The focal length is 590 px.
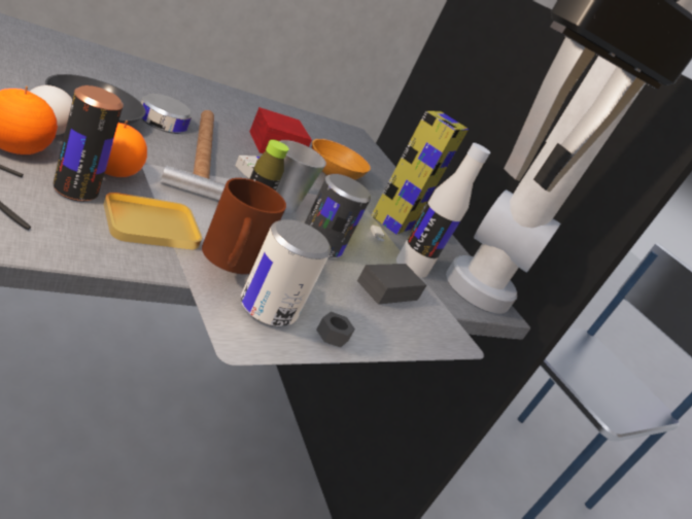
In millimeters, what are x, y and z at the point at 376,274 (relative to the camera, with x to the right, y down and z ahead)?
(44, 21, 859)

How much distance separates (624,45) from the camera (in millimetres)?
456

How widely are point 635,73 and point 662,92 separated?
51.8 centimetres

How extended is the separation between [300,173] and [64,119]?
0.33 m

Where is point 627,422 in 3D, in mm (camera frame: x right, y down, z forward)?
(805, 466, 1668)

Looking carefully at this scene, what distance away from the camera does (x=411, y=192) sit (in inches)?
41.58

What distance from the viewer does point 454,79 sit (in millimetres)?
1380

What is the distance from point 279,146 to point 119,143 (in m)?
0.21

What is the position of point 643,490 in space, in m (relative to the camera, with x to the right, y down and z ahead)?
(1.148, 0.893, 2.253)

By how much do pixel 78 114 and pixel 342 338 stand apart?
400mm

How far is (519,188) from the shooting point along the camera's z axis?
92.8 cm

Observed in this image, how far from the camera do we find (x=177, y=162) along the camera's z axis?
95.2 cm

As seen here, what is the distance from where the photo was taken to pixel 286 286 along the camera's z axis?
0.67 metres

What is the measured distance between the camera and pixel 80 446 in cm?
142.3

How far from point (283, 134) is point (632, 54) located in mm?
747

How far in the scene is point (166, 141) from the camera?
1.00 meters

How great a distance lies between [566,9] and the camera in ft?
1.49

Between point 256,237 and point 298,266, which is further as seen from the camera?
point 256,237

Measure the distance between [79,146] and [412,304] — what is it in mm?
497
